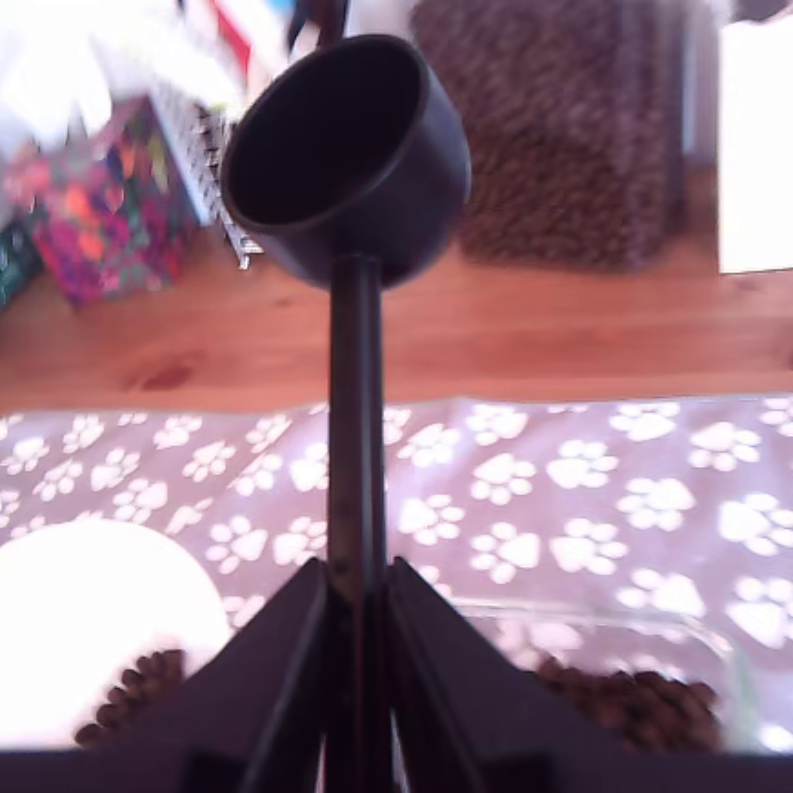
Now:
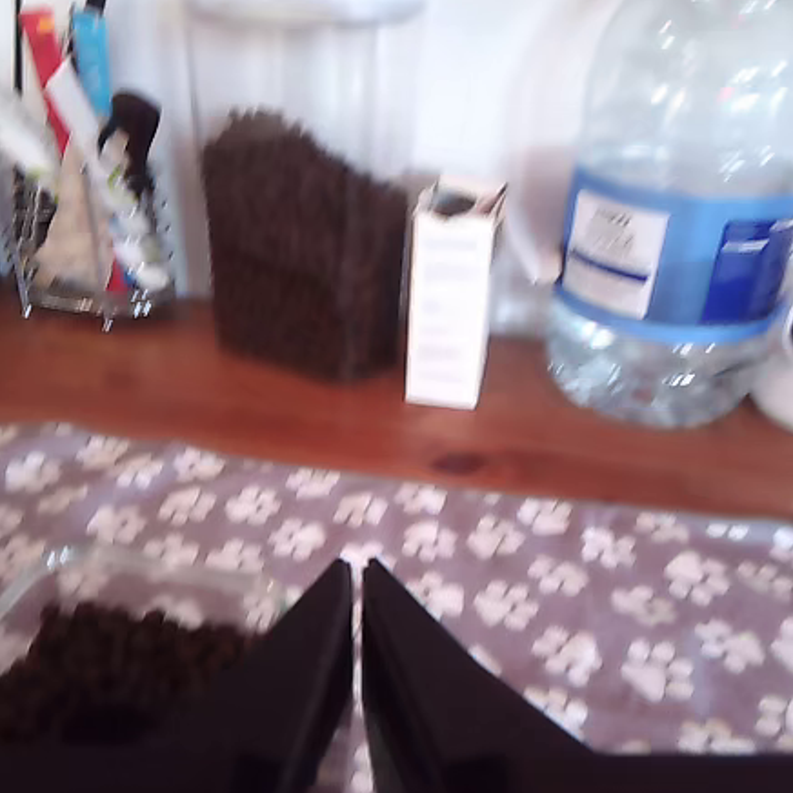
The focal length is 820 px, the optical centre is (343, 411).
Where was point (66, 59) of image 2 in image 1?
out of view
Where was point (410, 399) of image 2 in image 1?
[726, 270]
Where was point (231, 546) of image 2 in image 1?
[576, 527]
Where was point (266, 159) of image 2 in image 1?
[488, 11]
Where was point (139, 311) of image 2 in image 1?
hidden
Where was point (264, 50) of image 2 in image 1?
out of view
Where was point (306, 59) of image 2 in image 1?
out of view
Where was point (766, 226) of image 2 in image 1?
out of view
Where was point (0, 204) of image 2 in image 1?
[188, 148]
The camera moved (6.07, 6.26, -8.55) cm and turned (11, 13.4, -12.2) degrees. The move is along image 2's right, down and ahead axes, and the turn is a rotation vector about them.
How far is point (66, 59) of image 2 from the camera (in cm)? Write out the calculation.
In image 1: out of view, so can't triangulate
Depth ≈ 58.2 cm
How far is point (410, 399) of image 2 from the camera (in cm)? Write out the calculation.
In image 1: (726, 270)
Lens distortion: small
Without the rotation = (726, 270) rotated by (-11, -13.4, 12.2) degrees = (514, 491)
Disparity in x = 514 - 410 = 104 px
Pixels from centre = 514 - 343 = 171 px
Depth = (focal length * move right - pixels from centre * move ahead) / disparity = (820 * 6.07 - 171 * (-8.55)) / 104 = (4977.4 - (-1462.05)) / 104 = 6439.45 / 104 = 61.9 cm
